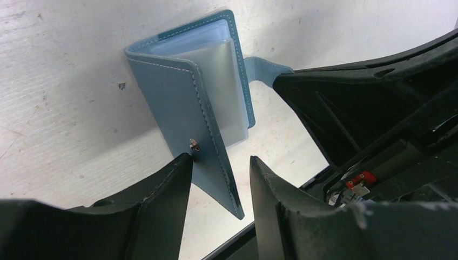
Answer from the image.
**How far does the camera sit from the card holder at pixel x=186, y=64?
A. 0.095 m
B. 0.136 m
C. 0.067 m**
A

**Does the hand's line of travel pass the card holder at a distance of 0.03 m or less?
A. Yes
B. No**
B

